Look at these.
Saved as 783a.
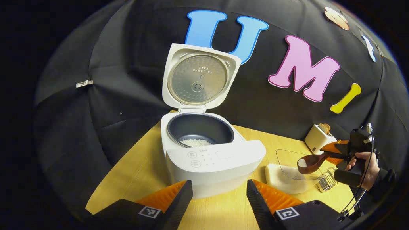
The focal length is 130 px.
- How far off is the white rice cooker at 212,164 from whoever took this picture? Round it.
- In this image, the depth of the white rice cooker at 212,164 is roughly 0.21m.
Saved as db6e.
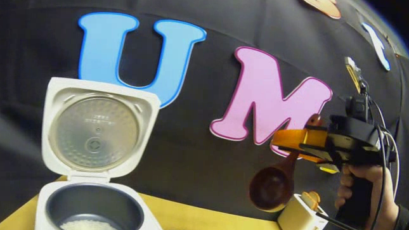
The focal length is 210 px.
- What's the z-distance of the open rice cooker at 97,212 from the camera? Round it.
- The z-distance from the camera to the open rice cooker at 97,212 is 0.39m.
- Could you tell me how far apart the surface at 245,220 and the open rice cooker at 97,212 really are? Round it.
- The distance of the surface at 245,220 from the open rice cooker at 97,212 is about 0.60m.
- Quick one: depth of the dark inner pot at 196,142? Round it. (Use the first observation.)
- The distance from the camera to the dark inner pot at 196,142 is 0.47m.
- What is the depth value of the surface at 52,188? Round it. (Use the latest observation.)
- The camera is separated from the surface at 52,188 by 0.31m.
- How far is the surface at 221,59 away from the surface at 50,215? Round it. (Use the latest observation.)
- The segment joining the surface at 221,59 and the surface at 50,215 has a length of 0.58m.
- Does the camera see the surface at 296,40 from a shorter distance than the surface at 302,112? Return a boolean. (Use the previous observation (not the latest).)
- true
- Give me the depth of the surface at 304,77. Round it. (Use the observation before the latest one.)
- The camera is separated from the surface at 304,77 by 0.44m.
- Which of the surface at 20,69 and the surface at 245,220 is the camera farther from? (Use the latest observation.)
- Between the surface at 20,69 and the surface at 245,220, the greater distance from the camera belongs to the surface at 245,220.
